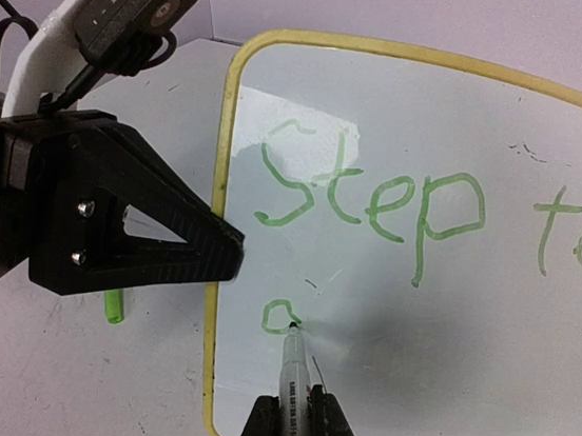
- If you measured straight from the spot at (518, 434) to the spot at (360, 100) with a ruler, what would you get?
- 0.172 m
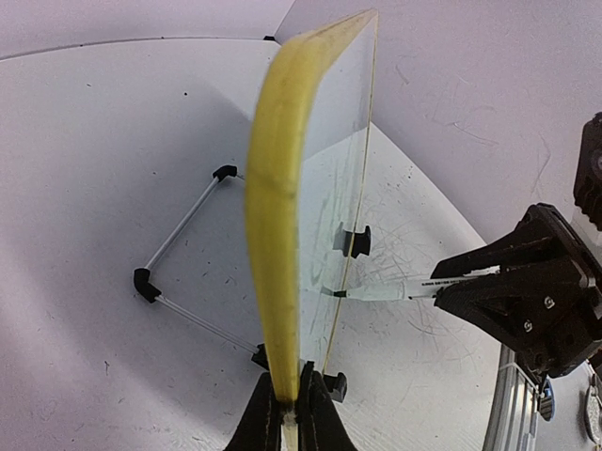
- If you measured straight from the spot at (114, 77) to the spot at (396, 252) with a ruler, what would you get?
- 0.411 m
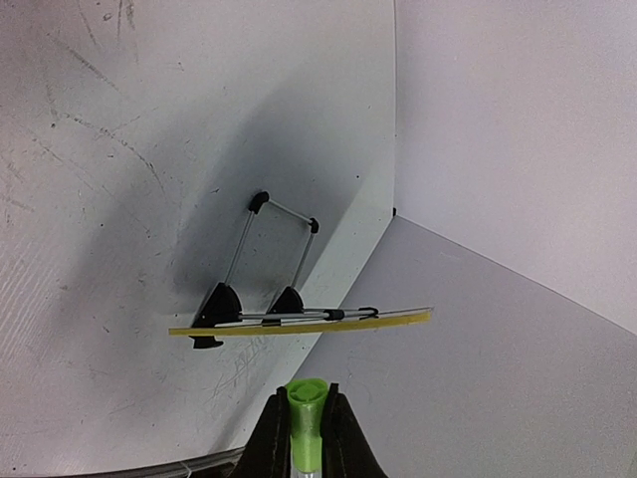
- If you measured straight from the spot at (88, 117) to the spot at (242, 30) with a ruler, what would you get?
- 0.133 m
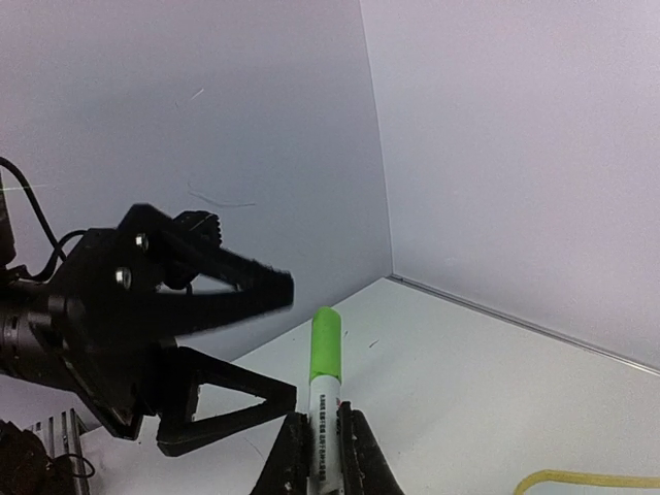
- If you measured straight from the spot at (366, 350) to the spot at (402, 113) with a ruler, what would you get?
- 0.462 m
